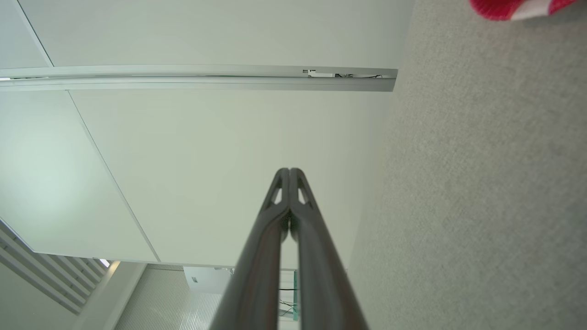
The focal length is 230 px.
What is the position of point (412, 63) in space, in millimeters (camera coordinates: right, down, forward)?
(158, -131, 293)

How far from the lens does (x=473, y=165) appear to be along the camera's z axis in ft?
0.57

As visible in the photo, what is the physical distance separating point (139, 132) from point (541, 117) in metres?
0.90

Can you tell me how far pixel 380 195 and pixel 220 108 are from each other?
0.54 metres

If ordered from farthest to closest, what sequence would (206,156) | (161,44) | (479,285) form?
(206,156), (161,44), (479,285)

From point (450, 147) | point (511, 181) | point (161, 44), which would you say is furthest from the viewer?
point (161, 44)

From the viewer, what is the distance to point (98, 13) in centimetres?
54.1

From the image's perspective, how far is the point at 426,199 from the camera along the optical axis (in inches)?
9.38

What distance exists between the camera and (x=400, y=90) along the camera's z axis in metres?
0.33

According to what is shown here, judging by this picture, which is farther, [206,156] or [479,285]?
[206,156]

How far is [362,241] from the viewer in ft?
1.60

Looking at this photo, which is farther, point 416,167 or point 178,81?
point 178,81

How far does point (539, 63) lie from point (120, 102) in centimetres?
88.3

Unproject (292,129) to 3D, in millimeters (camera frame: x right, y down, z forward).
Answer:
(1, -112, 742)

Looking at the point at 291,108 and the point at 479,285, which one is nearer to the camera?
the point at 479,285

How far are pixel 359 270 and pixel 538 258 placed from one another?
0.42 meters

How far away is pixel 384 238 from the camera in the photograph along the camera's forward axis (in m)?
0.35

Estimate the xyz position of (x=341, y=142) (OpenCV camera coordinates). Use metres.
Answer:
(0.166, -0.071, 0.766)

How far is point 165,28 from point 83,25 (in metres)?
0.22

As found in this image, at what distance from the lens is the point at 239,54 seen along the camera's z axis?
61.3 cm

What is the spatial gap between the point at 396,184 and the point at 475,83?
0.17 meters

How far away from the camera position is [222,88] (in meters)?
0.66

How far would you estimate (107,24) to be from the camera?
559 millimetres
